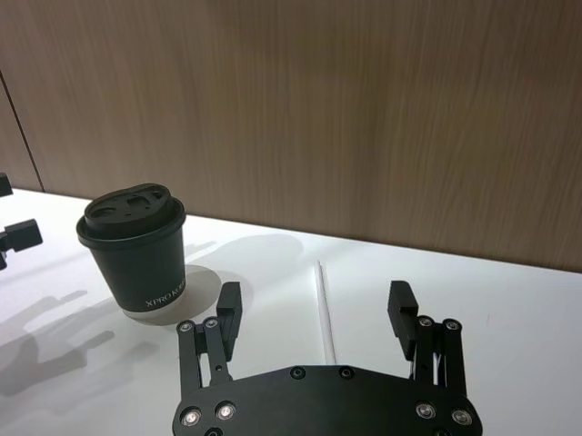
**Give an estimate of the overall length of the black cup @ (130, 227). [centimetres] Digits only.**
11.4

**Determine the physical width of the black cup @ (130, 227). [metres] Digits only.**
0.080

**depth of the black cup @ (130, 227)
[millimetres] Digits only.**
283

